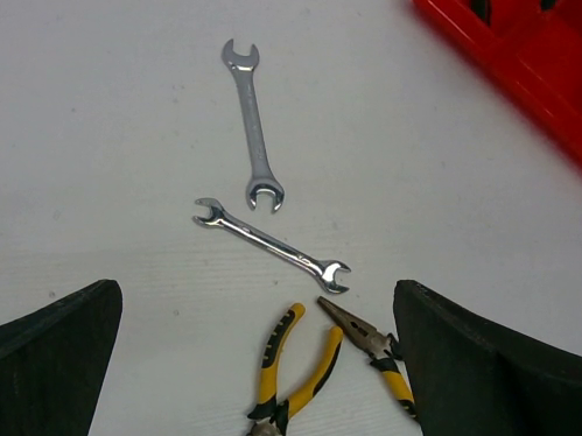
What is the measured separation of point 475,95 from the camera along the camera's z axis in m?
0.51

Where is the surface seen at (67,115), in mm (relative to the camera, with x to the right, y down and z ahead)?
(-182, -83, 365)

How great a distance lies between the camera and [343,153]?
435 mm

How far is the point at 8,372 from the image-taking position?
0.09m

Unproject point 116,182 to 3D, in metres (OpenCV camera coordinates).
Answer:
(-0.140, -0.028, 0.361)

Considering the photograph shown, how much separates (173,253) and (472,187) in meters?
0.31

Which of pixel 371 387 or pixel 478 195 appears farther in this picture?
pixel 478 195

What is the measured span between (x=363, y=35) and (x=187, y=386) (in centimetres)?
38.2

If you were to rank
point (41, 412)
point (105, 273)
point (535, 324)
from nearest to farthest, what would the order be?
point (41, 412) < point (105, 273) < point (535, 324)

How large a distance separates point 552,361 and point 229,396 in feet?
0.98

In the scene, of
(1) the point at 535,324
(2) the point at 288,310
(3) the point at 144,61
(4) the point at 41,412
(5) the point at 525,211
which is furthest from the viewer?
(5) the point at 525,211

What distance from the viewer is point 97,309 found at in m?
0.13

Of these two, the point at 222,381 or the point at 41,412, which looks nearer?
the point at 41,412

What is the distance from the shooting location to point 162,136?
385mm

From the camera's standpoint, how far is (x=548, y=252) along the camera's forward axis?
1.565 ft

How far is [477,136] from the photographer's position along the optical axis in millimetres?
492

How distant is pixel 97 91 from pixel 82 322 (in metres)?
0.31

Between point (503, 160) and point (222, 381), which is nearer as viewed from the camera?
point (222, 381)

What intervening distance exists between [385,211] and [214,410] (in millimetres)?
231

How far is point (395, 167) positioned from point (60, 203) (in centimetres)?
30.1

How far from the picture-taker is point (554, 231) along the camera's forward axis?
0.49 metres

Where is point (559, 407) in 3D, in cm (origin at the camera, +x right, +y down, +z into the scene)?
(3.7, 2.6, 6.3)

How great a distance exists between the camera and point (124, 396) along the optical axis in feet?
1.04
